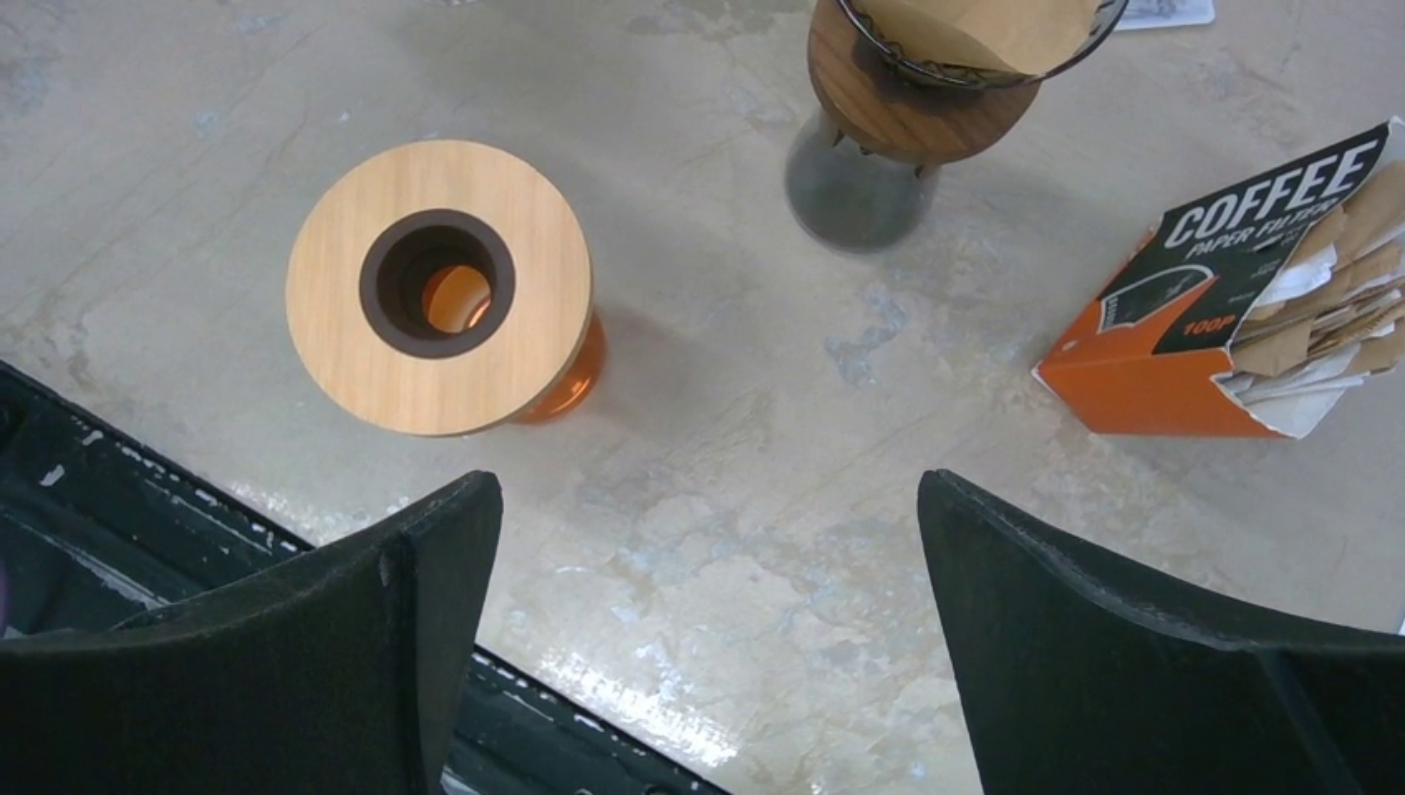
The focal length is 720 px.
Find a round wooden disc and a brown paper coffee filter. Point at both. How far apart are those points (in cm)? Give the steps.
Round wooden disc: pixel (456, 393), depth: about 27.6 cm
Brown paper coffee filter: pixel (1016, 37), depth: about 22.2 cm
Difference in the image plane: about 22.2 cm
Depth difference = 27.6 - 22.2 = 5.4 cm
Total distance = sqrt(difference in the image plane^2 + depth difference^2) = sqrt(22.2^2 + 5.4^2) = 22.8 cm
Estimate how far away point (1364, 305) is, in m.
0.289
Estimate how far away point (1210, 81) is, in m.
0.454
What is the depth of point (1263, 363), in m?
0.304
